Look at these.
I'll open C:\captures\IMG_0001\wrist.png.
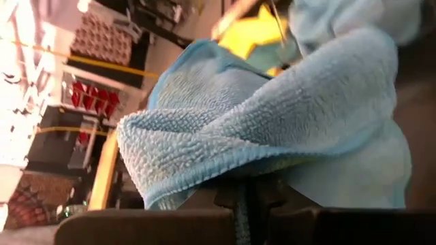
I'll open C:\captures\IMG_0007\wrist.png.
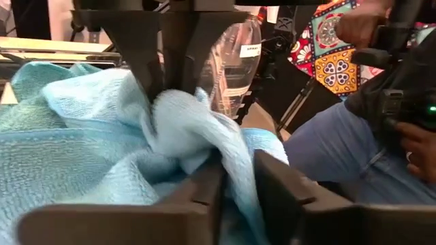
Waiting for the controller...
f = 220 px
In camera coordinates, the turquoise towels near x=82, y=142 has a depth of 0.13 metres.
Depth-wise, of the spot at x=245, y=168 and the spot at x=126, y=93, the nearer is the spot at x=245, y=168.
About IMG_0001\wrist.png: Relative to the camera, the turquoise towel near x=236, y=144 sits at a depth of 0.07 metres.
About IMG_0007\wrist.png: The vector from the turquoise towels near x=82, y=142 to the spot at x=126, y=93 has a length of 0.04 metres.
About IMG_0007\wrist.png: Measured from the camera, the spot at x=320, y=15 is 1.64 metres away.
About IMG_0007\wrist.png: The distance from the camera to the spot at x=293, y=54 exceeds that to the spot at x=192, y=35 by 1.75 metres.
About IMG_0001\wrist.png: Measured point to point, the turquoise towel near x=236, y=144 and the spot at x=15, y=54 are 4.19 metres apart.
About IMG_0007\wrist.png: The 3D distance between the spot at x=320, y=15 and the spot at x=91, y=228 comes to 1.97 metres.
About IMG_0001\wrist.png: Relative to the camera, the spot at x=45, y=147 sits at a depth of 2.83 metres.
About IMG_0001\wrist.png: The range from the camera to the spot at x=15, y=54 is 3.01 metres.
